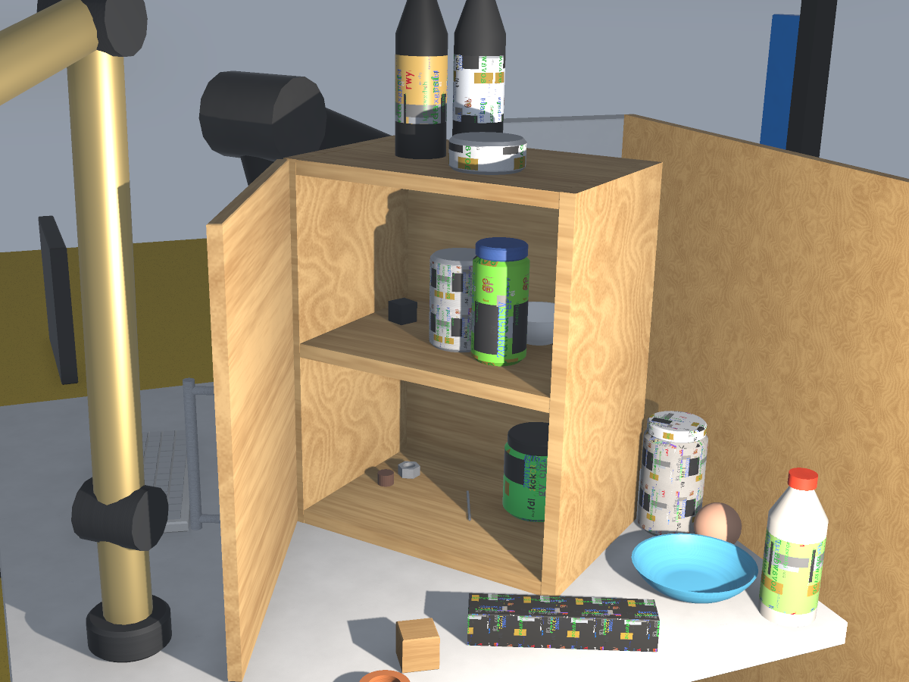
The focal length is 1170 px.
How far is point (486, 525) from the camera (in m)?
1.425
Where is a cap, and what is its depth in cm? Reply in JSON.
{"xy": [385, 477], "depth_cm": 152.1}
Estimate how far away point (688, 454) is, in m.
1.397
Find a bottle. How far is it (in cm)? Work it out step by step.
Location: (794, 553)
Edge pixels: (785, 625), (804, 468)
Span in the image = sqrt((804 - 785)^2 + (625 - 468)^2) = 158 px
True span: about 17.2 cm
Depth = focal length * true span / span in the image = 1170 * 17.2 / 158 = 127.4 cm
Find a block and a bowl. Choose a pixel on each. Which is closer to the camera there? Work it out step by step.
Block: at (417, 645), depth: about 114.8 cm
Bowl: at (694, 567), depth: about 136.1 cm
Depths: 114.8 < 136.1
Answer: block
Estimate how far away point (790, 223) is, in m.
1.705
